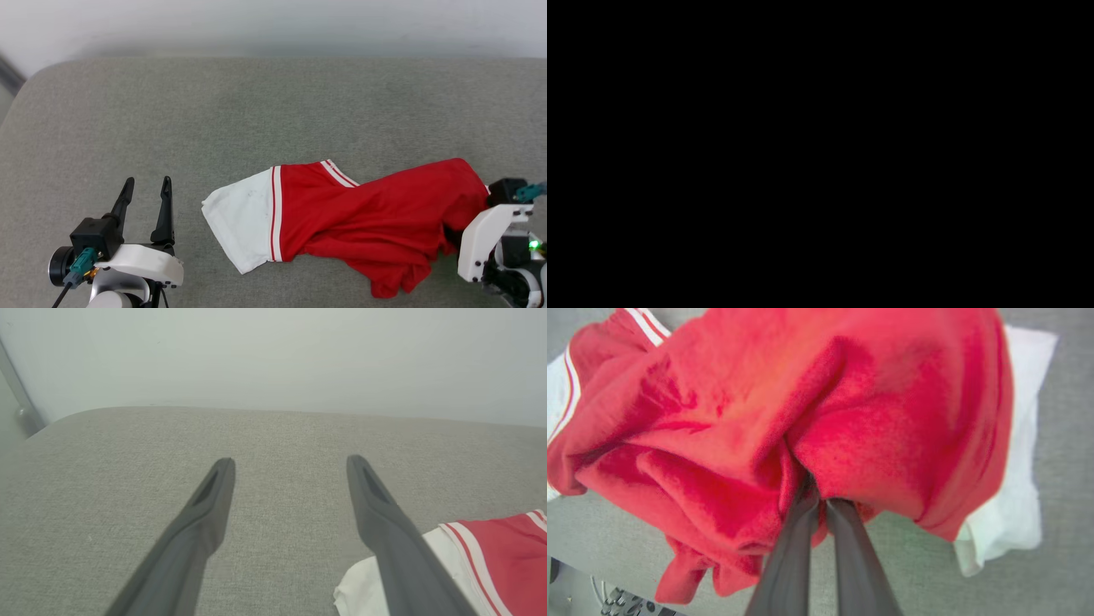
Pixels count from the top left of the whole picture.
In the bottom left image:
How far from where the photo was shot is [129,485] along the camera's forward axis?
1.023 ft

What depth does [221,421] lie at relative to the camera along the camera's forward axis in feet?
1.419

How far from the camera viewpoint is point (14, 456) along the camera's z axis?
0.373m

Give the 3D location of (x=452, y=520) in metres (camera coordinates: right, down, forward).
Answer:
(0.172, 0.057, 0.260)

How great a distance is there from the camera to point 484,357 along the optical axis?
1.739 ft

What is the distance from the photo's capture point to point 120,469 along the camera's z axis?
334mm

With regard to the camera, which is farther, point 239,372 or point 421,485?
point 239,372

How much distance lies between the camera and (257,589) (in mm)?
218

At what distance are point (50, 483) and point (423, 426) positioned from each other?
47.9 cm

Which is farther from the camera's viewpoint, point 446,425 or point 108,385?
point 108,385

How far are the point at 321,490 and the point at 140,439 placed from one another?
0.246m

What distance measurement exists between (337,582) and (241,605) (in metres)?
0.072

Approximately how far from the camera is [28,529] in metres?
0.272

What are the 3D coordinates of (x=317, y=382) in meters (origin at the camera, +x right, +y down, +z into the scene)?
(0.093, -0.173, 0.601)

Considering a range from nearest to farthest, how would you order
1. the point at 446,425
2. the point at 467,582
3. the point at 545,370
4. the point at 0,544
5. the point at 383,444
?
the point at 467,582
the point at 0,544
the point at 383,444
the point at 446,425
the point at 545,370

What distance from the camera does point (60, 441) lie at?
1.290ft

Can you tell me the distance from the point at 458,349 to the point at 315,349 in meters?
0.293
